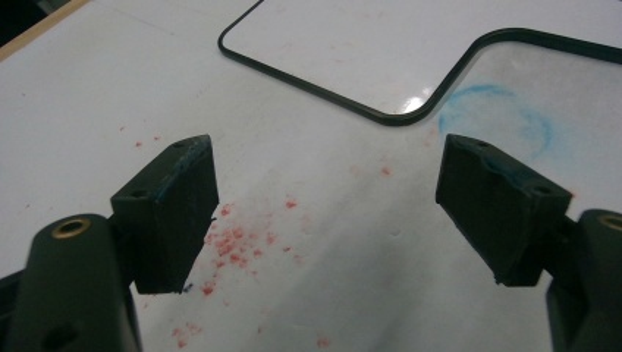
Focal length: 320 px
<question>From the camera's point of view, is the surface at (596, 94) or the surface at (103, 122) farther away?</question>
<answer>the surface at (103, 122)</answer>
<question>From the camera's point of view, is the surface at (229, 50) or the surface at (329, 236) farther away?</question>
<answer>the surface at (229, 50)</answer>
<question>From the camera's point of view, is the surface at (118, 16) or the surface at (206, 22) farther away?</question>
<answer>the surface at (118, 16)</answer>
<question>Report the depth value at the surface at (16, 126). [centimeters]</question>
<answer>23.6 centimeters</answer>
<question>How far off is the surface at (206, 22) from the surface at (229, 50) in centimeters?</question>
<answer>5.6 centimeters</answer>
<question>Measure how far the surface at (118, 16) and the surface at (329, 236) are from each other. [centimeters]</question>
<answer>30.3 centimeters</answer>
